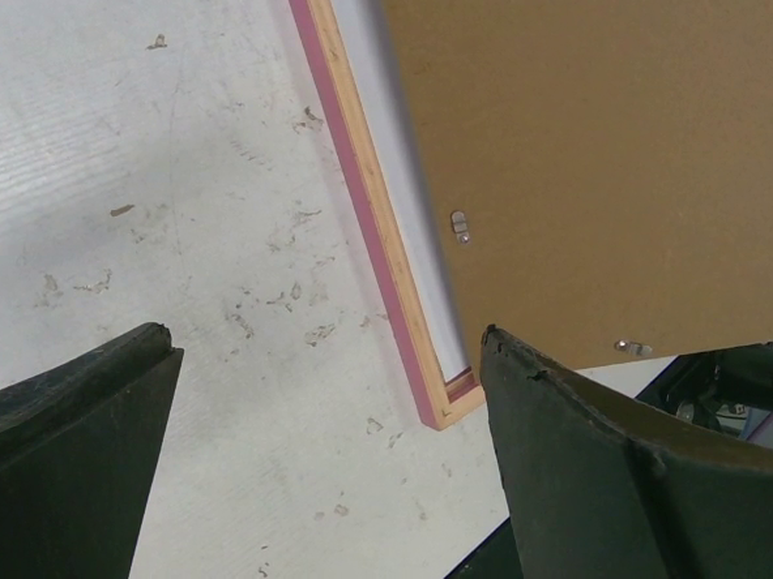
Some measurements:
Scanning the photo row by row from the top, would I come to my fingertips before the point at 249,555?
yes
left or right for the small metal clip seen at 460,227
right
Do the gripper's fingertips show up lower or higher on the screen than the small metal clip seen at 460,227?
lower
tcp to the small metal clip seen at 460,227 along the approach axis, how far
17.9cm
